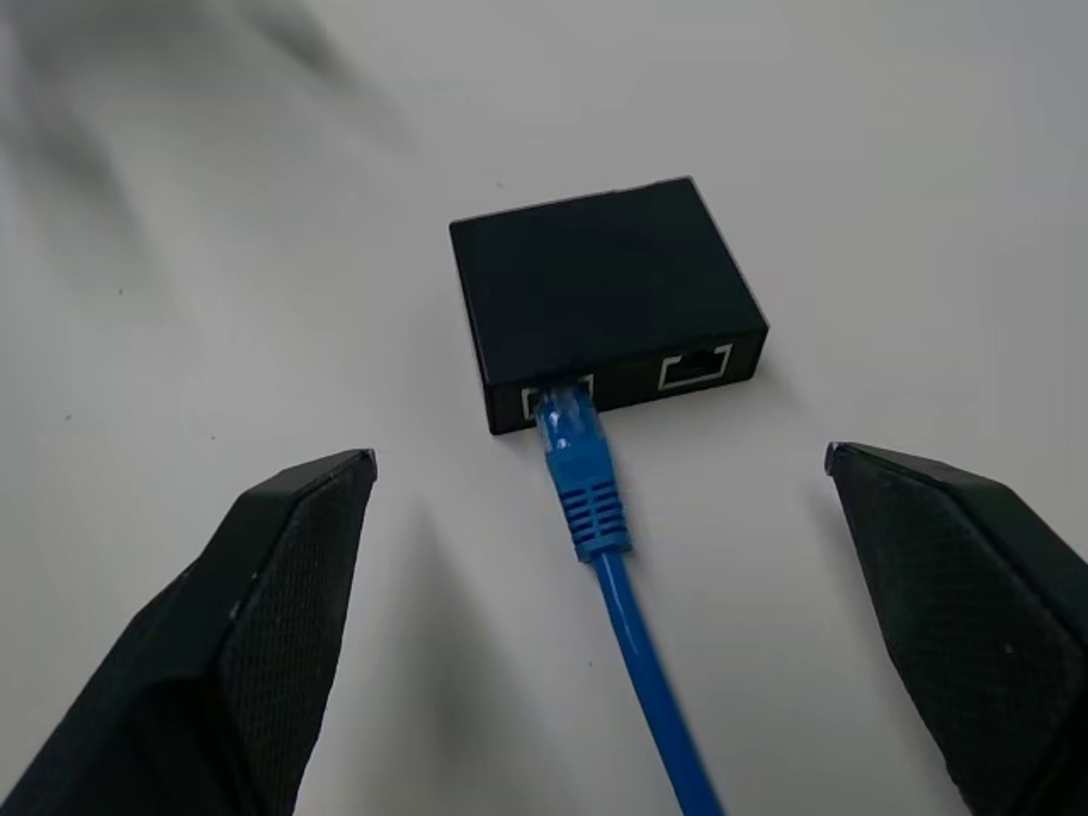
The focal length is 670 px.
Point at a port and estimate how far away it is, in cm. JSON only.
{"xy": [701, 366], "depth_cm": 13.4}
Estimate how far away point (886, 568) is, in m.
0.086
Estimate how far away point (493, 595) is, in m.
0.120
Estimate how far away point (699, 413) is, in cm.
13.8
